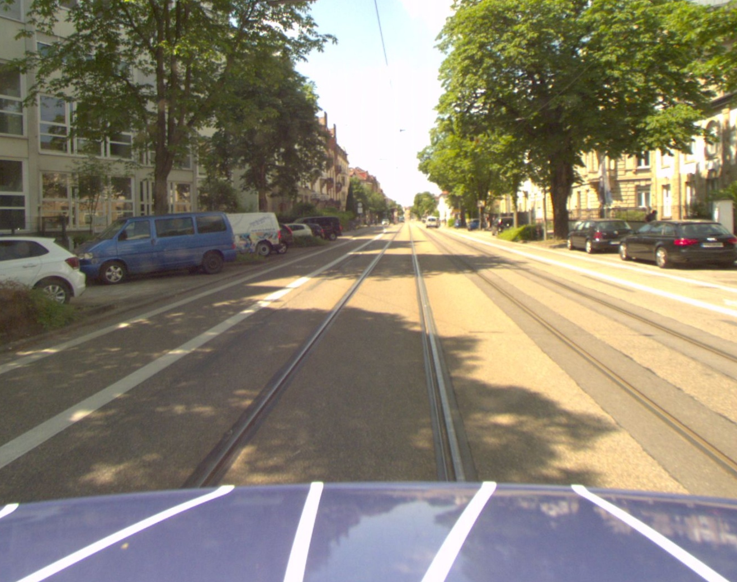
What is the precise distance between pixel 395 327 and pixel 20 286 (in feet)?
21.1

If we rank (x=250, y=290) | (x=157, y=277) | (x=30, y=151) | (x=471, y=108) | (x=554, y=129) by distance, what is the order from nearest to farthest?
(x=250, y=290) < (x=157, y=277) < (x=30, y=151) < (x=554, y=129) < (x=471, y=108)

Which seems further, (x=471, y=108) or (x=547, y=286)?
(x=471, y=108)

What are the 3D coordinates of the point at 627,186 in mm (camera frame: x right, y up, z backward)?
(23466, 9789, -48704)

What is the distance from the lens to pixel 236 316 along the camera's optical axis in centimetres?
898

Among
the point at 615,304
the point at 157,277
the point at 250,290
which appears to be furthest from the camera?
the point at 157,277

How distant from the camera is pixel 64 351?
6805mm

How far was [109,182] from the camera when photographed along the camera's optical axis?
25.2 m

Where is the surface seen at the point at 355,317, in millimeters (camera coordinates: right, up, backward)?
(-264, -422, -8693)

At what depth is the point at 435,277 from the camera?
47.6ft

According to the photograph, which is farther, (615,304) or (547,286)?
(547,286)

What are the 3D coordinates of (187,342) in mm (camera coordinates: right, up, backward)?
(-2632, -723, -7198)

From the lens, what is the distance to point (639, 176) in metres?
48.0

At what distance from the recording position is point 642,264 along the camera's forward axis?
60.4ft

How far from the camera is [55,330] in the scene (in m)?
7.33

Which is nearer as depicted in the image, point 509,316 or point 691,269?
point 509,316

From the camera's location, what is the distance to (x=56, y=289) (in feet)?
28.8

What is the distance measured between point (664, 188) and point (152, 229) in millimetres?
37334

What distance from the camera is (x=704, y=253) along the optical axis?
1491cm

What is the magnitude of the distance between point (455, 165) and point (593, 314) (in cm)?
4915

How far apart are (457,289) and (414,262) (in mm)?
7918

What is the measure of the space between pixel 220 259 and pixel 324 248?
15.5 metres

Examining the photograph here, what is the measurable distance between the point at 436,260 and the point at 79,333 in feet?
46.8
